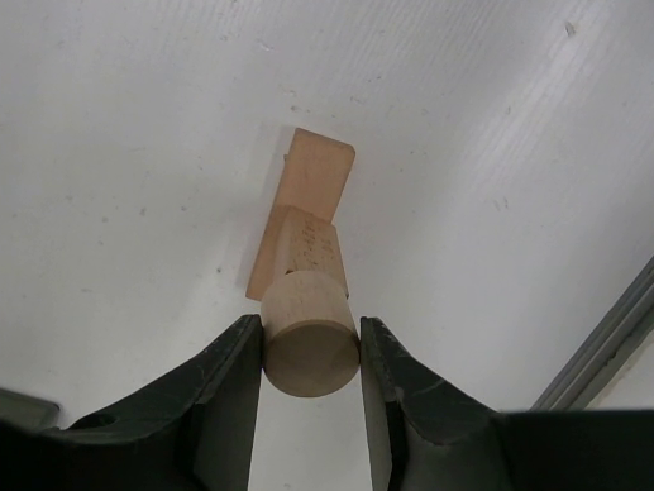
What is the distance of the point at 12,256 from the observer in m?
0.26

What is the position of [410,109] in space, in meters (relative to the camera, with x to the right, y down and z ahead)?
(0.040, -0.064, 0.239)

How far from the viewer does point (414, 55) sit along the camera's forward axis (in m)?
0.23

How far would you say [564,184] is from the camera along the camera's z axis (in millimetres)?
257

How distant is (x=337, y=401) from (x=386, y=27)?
0.21 metres

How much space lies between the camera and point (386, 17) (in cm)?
22.4

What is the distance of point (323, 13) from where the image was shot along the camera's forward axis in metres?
0.22

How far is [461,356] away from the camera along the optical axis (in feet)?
0.96

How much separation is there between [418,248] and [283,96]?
0.341ft

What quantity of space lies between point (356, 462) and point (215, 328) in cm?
13.5

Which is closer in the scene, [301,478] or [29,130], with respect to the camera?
[29,130]

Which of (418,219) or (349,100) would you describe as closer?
(349,100)

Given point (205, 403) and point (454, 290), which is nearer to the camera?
point (205, 403)

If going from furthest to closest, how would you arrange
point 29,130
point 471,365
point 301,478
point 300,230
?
point 301,478 → point 471,365 → point 29,130 → point 300,230

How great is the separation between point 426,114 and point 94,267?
7.37 inches

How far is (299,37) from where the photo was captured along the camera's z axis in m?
0.23

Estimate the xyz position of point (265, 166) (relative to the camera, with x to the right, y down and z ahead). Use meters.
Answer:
(-0.030, -0.038, 0.245)

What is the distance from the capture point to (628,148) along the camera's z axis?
0.25 m

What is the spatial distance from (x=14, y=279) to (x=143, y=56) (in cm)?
13.7

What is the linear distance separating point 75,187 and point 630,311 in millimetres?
315

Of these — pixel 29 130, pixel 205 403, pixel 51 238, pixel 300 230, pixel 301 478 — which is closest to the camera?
pixel 205 403

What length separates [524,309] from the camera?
28.4 centimetres

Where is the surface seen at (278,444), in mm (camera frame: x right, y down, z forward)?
(-31, 128, 311)
